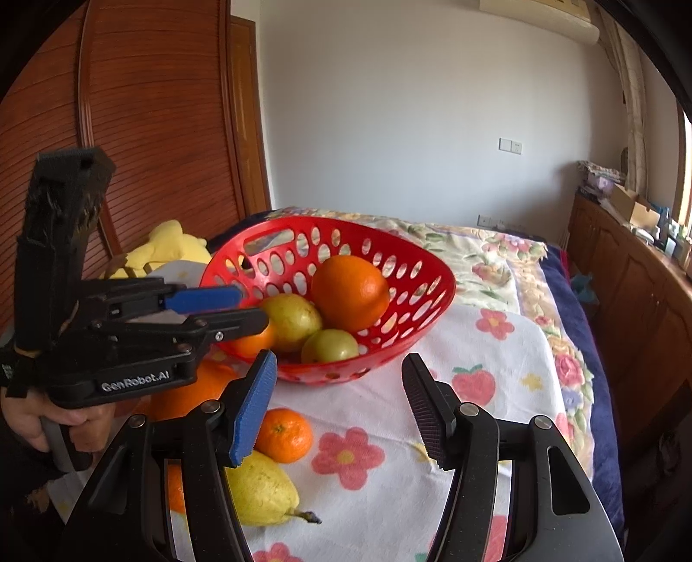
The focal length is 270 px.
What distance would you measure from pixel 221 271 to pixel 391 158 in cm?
181.2

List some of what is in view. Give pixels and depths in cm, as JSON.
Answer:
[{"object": "red perforated basket", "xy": [415, 277], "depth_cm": 27.4}, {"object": "flowered quilt", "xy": [498, 268], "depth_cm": 87.6}, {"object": "yellow plush toy", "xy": [169, 247], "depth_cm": 62.8}, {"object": "yellow pear", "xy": [260, 493], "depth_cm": 11.8}, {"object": "small mandarin", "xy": [286, 435], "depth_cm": 16.4}, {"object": "wooden wardrobe", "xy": [152, 151], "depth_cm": 69.2}]

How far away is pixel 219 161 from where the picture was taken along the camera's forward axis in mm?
1027

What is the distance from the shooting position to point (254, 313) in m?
0.156

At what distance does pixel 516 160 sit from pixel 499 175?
0.579 ft

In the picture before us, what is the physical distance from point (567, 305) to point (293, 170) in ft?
6.920

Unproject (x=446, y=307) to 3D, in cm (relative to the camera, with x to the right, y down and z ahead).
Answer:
(7.1, 1.4, 16.6)

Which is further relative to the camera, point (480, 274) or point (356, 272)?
point (480, 274)

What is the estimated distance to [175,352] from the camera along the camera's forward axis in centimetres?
9.7

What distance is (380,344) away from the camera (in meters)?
0.279

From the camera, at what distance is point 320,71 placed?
1503 mm

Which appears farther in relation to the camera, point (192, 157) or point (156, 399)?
point (192, 157)

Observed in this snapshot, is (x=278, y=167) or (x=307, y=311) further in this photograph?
(x=278, y=167)

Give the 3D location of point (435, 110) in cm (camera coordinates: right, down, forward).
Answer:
(65.3, -118.8, 142.1)

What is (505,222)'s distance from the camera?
165.2 centimetres

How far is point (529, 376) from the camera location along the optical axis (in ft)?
0.717

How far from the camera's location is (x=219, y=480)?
0.046m

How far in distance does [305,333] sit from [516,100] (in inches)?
77.25
